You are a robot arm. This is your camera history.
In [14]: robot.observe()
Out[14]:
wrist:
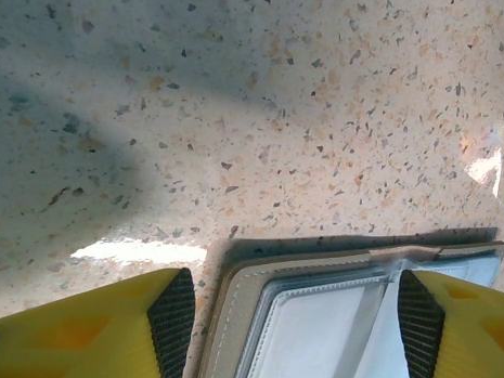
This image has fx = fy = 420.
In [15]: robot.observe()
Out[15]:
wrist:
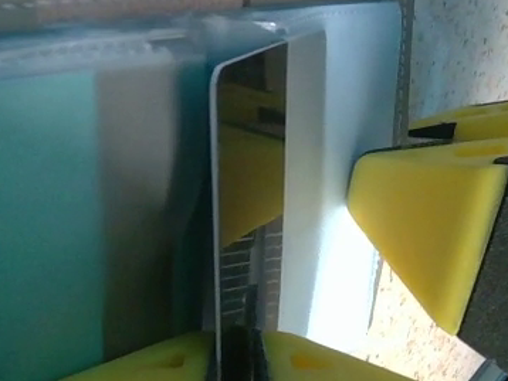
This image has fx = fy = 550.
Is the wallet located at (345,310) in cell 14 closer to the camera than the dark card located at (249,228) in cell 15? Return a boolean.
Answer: False
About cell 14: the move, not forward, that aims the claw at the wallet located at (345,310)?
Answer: Right by 1.7 cm; down by 4.7 cm
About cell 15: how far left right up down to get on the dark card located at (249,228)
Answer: Right by 0.2 cm; up by 1.4 cm
